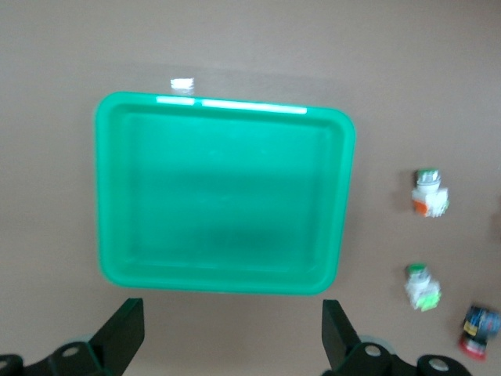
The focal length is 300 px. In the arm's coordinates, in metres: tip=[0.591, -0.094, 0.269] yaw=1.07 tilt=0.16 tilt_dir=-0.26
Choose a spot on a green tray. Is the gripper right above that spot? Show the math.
Green tray: at (223, 193)
Going straight down, the gripper lands at: (237, 190)
Gap right in the picture ≈ -0.020 m
Gap up in the picture ≈ -0.005 m
Picture right, in the arm's axes = (cos(yaw), sin(yaw)) = (cos(1.07), sin(1.07)) = (0.480, 0.877)
Picture up, in the arm's axes = (-sin(yaw), cos(yaw)) = (-0.877, 0.480)
Move = gap right × picture right + gap up × picture up = -0.020 × (0.480, 0.877) + (-0.005) × (-0.877, 0.480) = (-0.005, -0.020) m
Target = tip + move = (0.591, -0.094) + (-0.005, -0.020) = (0.586, -0.114) m
Distance to move = √((-0.005)² + (-0.020)²) = 0.021 m
Lined up (within 0.02 m)? 0.021 ≥ 0.02, so no
